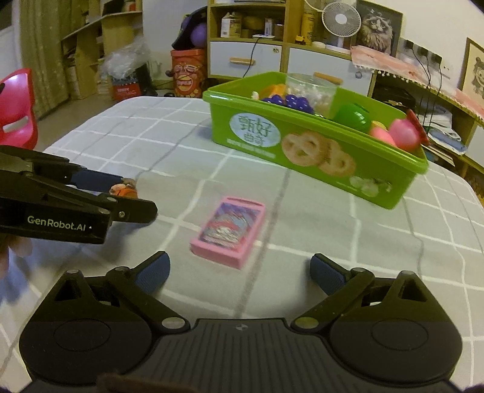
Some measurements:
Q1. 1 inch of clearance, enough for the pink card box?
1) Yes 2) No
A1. 2) No

